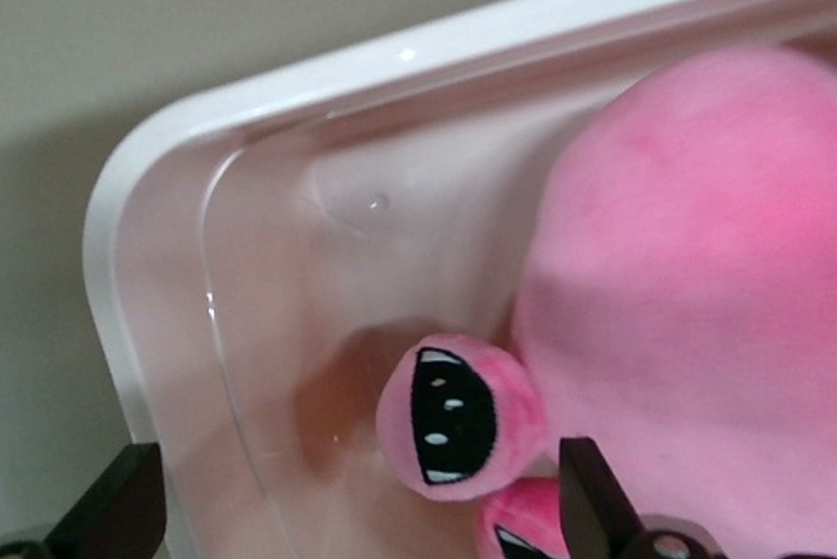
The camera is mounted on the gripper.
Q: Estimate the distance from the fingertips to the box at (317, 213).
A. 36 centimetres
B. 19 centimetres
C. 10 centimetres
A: B
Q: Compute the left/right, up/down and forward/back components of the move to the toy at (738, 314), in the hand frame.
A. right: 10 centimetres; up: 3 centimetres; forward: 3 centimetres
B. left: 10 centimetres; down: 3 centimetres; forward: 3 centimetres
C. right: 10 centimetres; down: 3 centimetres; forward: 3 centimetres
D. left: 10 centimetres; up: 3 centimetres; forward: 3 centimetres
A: A
